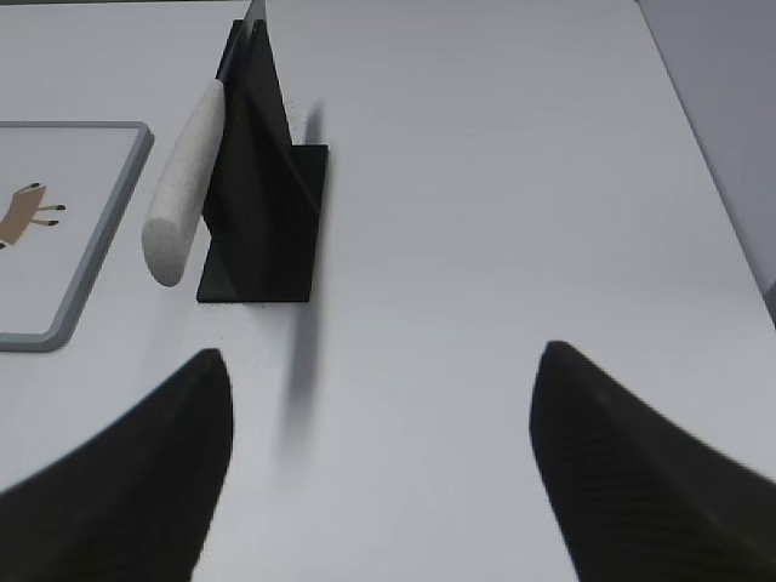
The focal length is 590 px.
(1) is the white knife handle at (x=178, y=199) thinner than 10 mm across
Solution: nope
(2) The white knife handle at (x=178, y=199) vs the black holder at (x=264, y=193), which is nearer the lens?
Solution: white knife handle
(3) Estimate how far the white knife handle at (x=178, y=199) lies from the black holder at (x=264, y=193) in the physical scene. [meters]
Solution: 0.141
